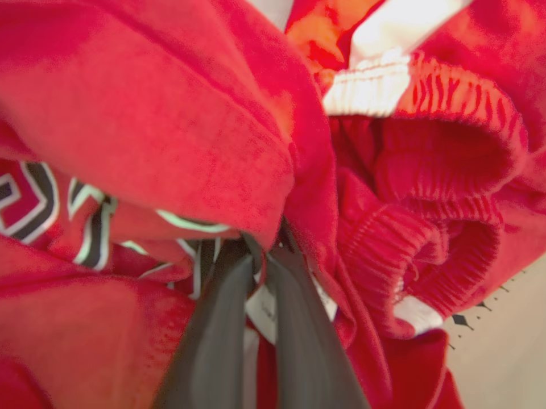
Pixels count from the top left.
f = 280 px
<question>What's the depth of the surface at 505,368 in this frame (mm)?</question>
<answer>119 mm</answer>
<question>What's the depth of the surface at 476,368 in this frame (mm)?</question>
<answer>124 mm</answer>
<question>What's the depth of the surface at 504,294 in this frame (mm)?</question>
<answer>136 mm</answer>
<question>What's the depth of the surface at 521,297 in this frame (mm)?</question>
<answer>132 mm</answer>
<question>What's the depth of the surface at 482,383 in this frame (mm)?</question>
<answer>120 mm</answer>
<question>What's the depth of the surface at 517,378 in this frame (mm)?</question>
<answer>115 mm</answer>
